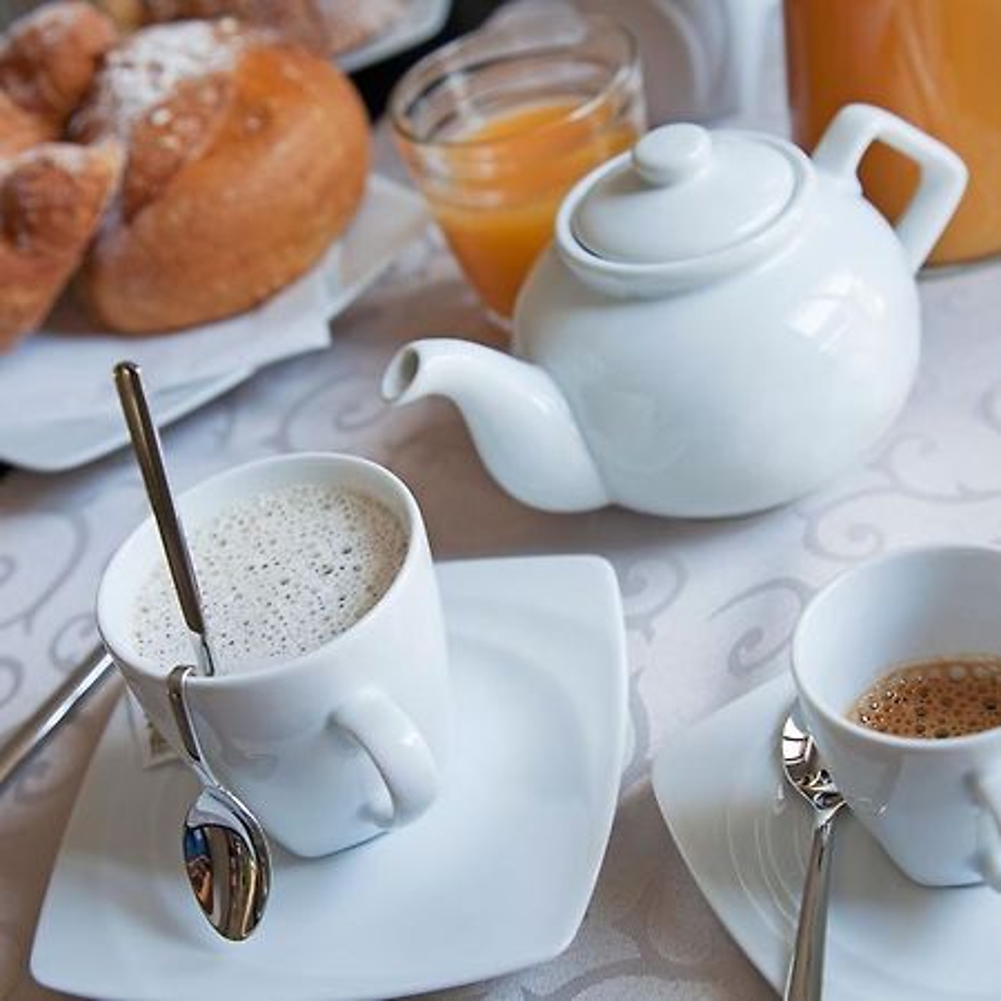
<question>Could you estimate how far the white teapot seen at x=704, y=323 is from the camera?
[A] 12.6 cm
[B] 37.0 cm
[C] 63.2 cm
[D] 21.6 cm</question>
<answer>C</answer>
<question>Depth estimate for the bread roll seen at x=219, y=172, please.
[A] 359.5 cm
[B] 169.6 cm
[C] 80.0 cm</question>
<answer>C</answer>
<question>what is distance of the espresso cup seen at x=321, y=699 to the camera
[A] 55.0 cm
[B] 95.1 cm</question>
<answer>A</answer>
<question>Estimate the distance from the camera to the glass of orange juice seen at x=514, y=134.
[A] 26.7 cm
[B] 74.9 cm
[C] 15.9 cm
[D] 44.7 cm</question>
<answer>B</answer>
